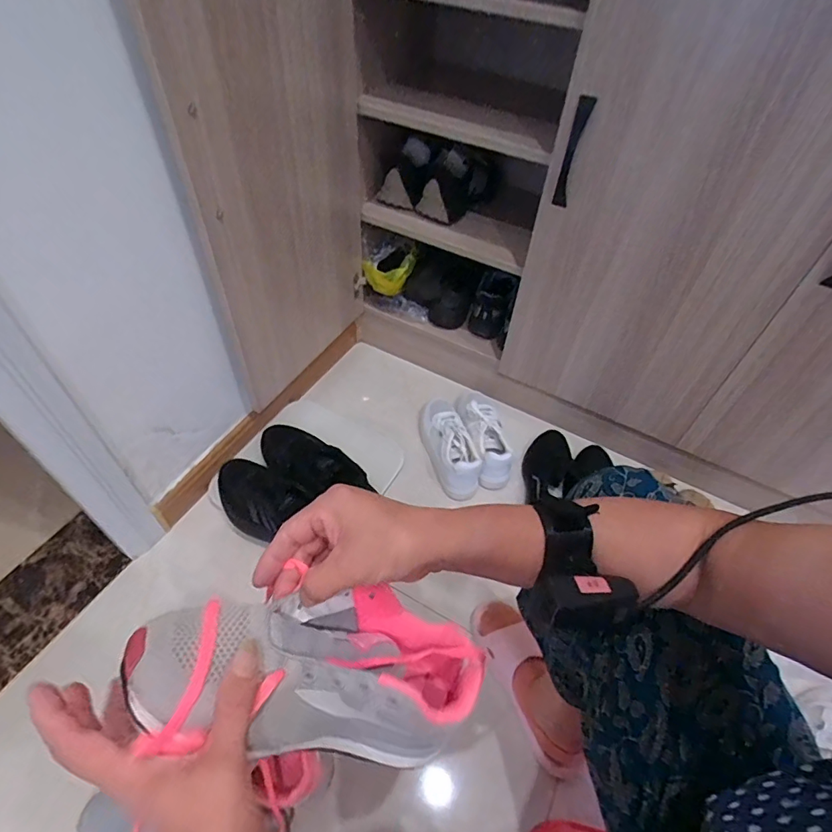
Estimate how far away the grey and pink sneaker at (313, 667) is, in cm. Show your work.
Edge pixels: (121, 660), (481, 683)
Physical size across the view ≈ 24.0 cm
Apparent size = sqrt((481 - 121)^2 + (683 - 660)^2) = 361 px
Focal length ≈ 490 px
Depth = focal length * physical size / apparent size = 490 * 24.0 / 361 = 32.6 cm
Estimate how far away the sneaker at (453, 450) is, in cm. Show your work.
Edge pixels: (427, 402), (471, 498)
Physical size across the view ≈ 21.8 cm
Apparent size = sqrt((471 - 427)^2 + (498 - 402)^2) = 106 px
Depth = focal length * physical size / apparent size = 490 * 21.8 / 106 = 100.8 cm
